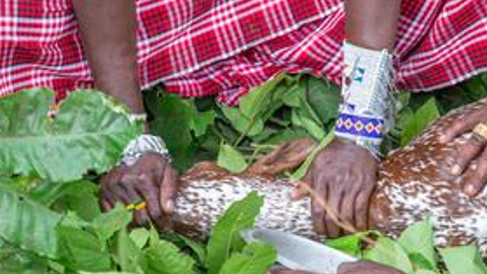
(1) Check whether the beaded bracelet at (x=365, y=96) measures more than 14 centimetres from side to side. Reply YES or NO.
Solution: NO
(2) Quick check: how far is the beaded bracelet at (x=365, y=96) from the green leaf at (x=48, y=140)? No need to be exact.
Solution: Approx. 44 centimetres
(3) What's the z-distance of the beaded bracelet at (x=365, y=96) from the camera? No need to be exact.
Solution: Approx. 170 centimetres
